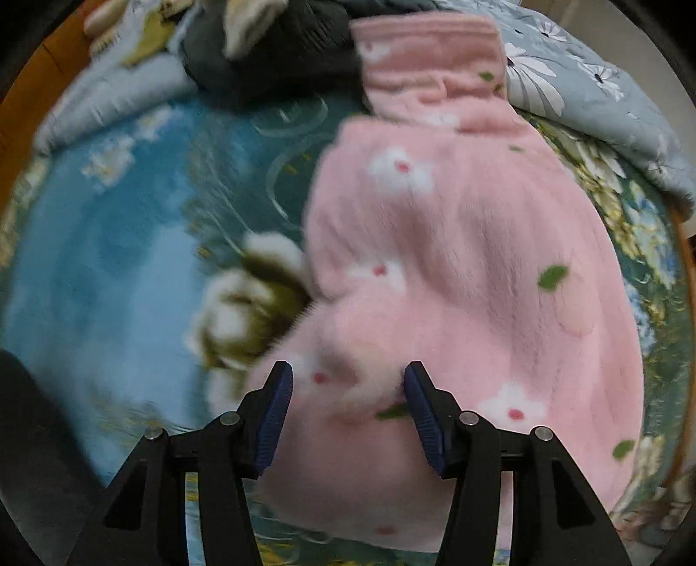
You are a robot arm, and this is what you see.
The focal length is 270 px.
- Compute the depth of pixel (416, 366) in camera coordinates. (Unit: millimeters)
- about 102 mm
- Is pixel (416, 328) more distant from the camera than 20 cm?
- no
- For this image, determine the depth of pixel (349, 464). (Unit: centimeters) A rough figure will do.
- about 10 cm
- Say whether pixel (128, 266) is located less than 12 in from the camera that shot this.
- yes
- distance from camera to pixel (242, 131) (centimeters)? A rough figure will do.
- about 21 cm
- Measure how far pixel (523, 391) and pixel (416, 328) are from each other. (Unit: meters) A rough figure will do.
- about 0.06 m
